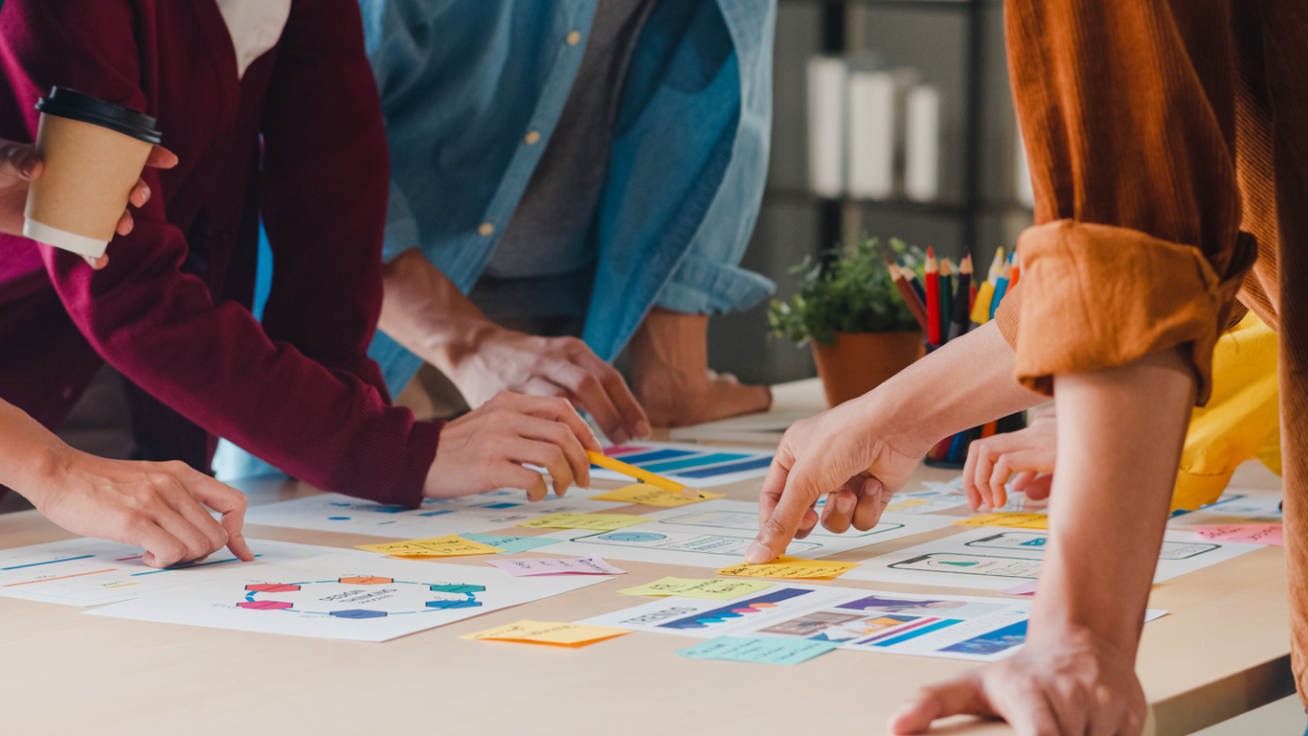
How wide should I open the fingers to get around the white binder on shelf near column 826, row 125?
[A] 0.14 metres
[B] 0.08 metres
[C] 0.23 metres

B

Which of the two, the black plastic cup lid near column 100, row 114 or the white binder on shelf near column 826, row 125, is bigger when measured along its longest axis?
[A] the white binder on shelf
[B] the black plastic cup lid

A

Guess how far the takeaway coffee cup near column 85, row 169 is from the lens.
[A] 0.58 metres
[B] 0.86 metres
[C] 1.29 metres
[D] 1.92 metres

C

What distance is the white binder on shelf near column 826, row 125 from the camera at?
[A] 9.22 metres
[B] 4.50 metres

B

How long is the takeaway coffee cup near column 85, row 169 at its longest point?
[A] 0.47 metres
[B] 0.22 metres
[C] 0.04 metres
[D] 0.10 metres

D

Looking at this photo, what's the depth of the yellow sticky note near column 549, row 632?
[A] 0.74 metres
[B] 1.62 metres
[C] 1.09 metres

C

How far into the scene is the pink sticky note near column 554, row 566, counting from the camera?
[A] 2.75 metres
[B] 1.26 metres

B

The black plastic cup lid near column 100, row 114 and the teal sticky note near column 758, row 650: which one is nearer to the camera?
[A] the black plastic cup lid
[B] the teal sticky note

B

